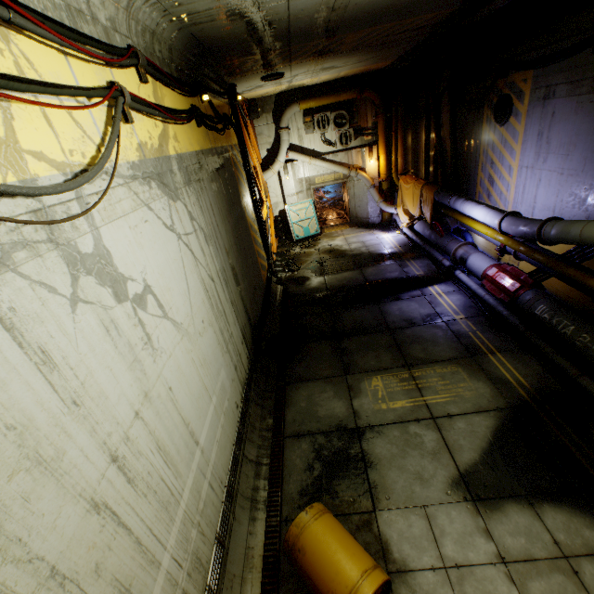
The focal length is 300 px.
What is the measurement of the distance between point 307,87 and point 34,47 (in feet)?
48.4

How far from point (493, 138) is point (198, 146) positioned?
9.28 m

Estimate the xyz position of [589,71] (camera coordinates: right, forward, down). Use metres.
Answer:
(6.09, 6.18, -4.68)

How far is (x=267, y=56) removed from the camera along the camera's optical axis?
764cm

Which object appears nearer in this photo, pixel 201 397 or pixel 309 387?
pixel 201 397

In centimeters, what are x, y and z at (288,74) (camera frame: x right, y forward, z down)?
(-31, 1053, -788)

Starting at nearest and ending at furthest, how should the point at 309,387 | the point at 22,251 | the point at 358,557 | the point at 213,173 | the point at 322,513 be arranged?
the point at 22,251, the point at 358,557, the point at 322,513, the point at 213,173, the point at 309,387

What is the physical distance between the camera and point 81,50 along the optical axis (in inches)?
108

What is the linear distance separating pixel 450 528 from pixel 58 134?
6.52 meters

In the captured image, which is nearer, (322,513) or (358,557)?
(358,557)

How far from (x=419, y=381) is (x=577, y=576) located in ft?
11.4

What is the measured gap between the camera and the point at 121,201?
3098 mm

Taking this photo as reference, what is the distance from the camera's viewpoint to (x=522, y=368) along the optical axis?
648cm

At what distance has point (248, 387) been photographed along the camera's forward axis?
6324 millimetres

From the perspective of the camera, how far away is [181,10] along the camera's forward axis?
4328 millimetres

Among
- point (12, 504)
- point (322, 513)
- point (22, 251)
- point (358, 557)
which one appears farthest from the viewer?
point (322, 513)

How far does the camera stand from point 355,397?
6.61 m

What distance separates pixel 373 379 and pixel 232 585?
445 cm

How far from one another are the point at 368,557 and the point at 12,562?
366 cm

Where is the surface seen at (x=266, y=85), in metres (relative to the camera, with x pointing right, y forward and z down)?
(-1.20, 11.81, -8.40)

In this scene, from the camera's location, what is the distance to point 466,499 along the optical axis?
15.0 feet

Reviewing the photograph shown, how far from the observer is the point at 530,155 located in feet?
26.7

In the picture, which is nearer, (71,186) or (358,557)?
(71,186)
